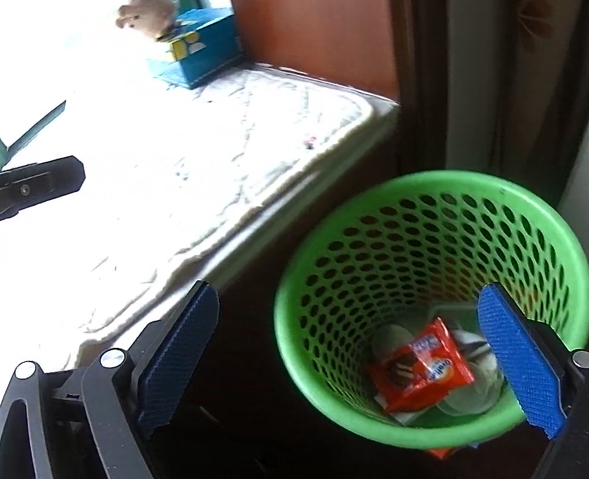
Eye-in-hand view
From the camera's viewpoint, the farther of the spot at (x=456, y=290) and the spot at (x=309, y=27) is the spot at (x=456, y=290).
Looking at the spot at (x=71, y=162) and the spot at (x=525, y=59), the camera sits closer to the spot at (x=71, y=162).
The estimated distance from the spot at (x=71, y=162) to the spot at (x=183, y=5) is 34 inches.
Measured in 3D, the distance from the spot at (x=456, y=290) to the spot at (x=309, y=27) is 15 inches.
